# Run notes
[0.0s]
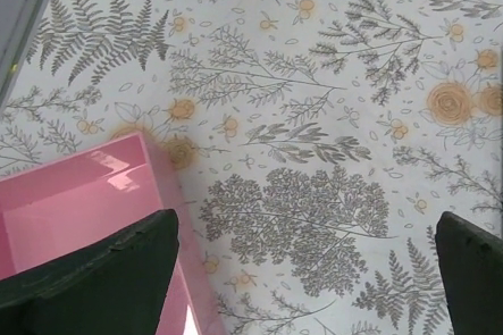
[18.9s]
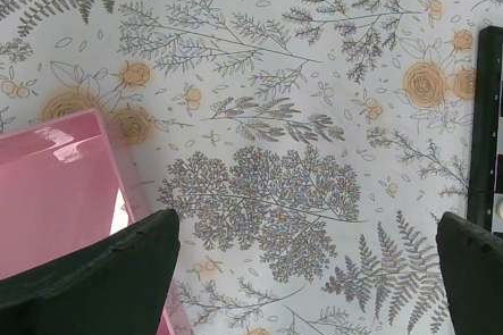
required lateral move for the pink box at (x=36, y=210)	Left
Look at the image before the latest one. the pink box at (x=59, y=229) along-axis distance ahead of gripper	109 mm
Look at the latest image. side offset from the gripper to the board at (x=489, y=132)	150 mm to the right
